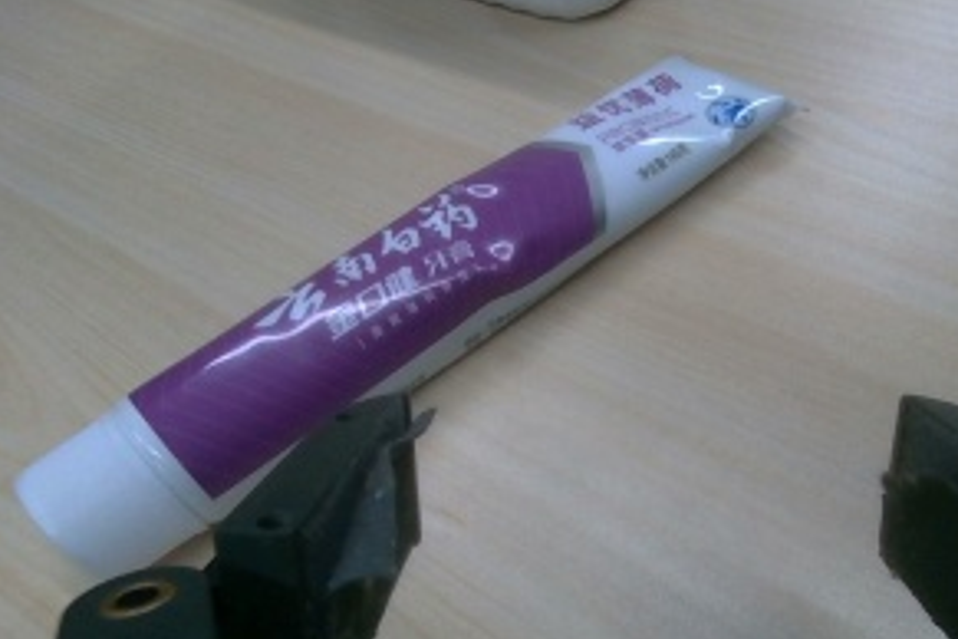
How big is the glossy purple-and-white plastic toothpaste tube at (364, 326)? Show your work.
Actual size ~ 18.9 cm
Endpoints: (52, 539), (730, 78)
Size in pixels = sqrt((730 - 52)**2 + (539 - 78)**2) = 820 px
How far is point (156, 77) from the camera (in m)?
0.245
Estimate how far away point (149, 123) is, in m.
0.231
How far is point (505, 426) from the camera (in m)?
0.158
